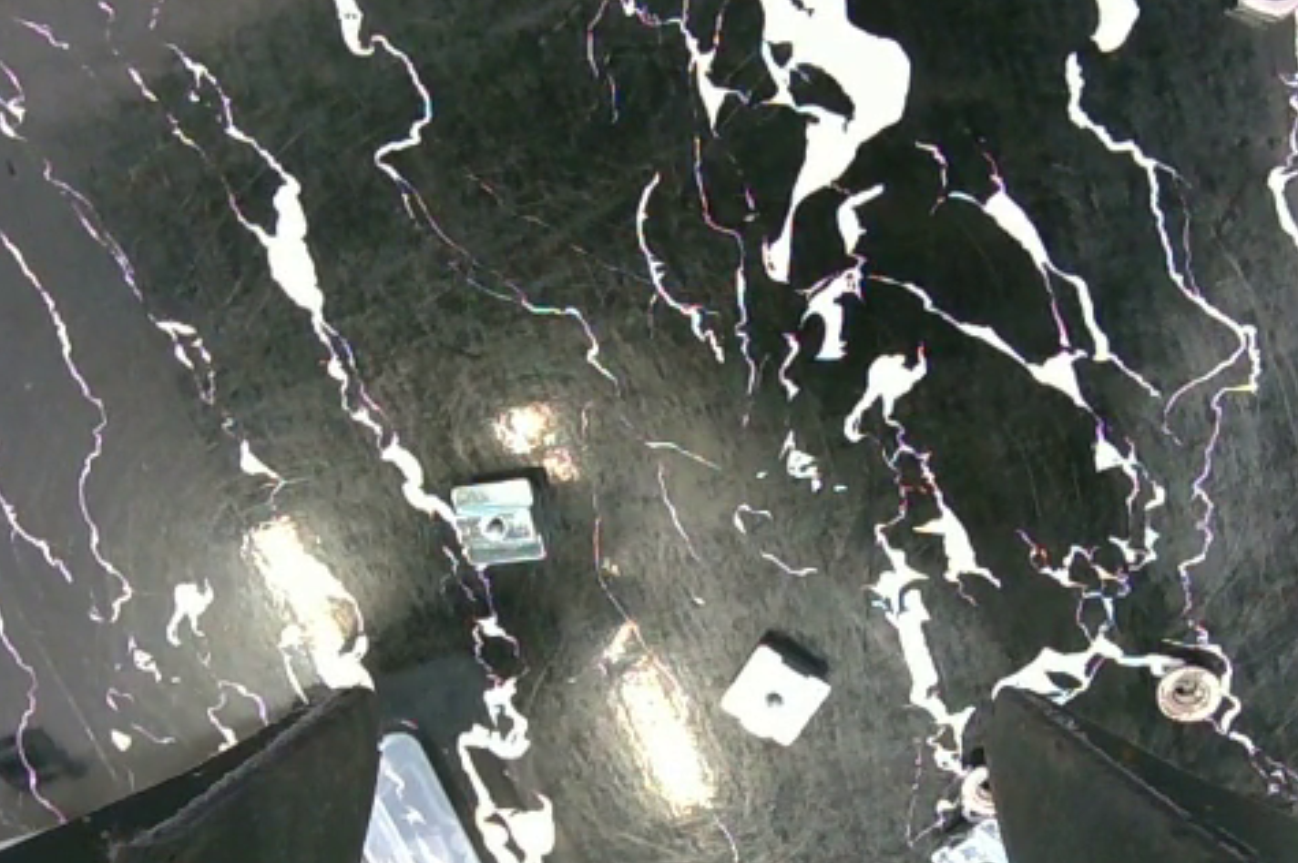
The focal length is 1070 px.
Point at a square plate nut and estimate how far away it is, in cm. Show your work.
Pixel: (495, 512)
Edges: (490, 484), (505, 562)
Size in pixels = sqrt((505 - 490)^2 + (562 - 484)^2) = 79 px
True size ≈ 1.9 cm
Distance from the camera = focal length * true size / size in pixels = 1070 * 1.9 / 79 = 25.7 cm
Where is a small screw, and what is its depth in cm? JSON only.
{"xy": [1187, 695], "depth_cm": 23.6}
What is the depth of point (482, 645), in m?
0.27
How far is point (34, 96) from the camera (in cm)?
24.0
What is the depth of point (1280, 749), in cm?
23.8
